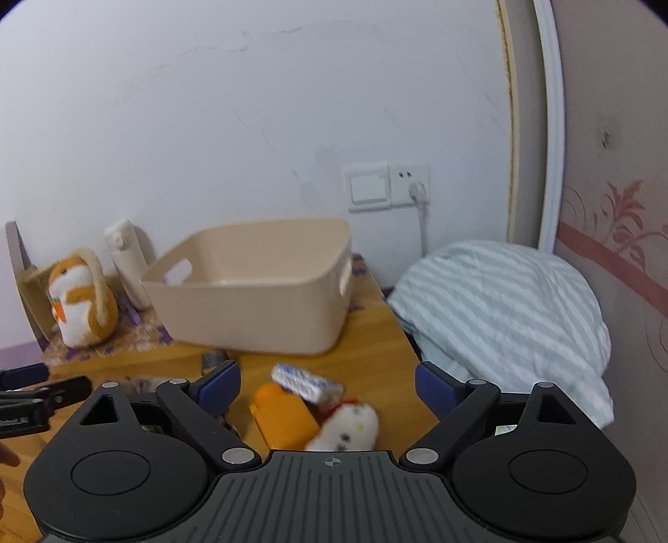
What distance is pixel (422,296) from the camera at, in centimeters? Approx. 46.6 centimeters.
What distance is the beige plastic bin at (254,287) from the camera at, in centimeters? Approx. 32.6 centimeters.
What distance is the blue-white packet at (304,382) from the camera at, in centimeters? Approx. 30.5 centimeters.
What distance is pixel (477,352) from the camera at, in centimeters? Approx. 36.8 centimeters.
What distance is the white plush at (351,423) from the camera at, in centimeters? Approx. 24.9 centimeters.
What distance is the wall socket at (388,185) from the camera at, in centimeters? Approx. 57.2 centimeters.
